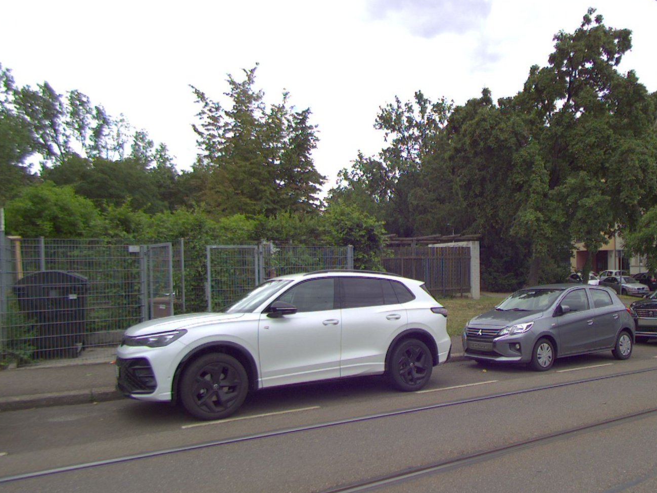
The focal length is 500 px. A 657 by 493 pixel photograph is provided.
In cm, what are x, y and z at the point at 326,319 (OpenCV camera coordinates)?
(-2, 89, 630)

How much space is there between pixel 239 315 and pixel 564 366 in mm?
5264

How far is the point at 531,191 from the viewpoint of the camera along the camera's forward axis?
1402 centimetres

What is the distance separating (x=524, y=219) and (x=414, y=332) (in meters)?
8.27

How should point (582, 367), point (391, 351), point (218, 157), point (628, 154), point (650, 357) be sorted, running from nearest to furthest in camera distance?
point (391, 351) → point (582, 367) → point (650, 357) → point (628, 154) → point (218, 157)

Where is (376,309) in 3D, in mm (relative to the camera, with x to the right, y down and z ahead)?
(653, 820, 6668)

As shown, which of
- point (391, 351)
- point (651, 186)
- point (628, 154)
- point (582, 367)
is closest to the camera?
point (391, 351)

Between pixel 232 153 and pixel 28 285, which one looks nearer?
pixel 28 285

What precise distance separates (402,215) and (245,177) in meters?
43.9

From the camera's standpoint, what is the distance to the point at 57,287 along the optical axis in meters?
8.92

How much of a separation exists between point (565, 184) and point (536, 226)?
1.40 m

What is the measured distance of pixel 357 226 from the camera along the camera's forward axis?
38.6 ft

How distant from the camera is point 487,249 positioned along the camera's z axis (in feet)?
101

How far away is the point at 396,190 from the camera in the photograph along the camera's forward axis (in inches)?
2551

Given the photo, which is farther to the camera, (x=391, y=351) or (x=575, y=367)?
(x=575, y=367)

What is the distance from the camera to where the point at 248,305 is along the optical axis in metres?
6.00

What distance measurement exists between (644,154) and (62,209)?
1535cm

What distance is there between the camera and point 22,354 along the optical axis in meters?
8.57

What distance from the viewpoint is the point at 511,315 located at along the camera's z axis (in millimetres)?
8220

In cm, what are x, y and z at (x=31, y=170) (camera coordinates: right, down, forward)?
(-679, -167, 1259)

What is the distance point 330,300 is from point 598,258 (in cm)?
6186

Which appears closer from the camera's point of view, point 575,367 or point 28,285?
point 575,367

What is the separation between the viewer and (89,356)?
8507 mm
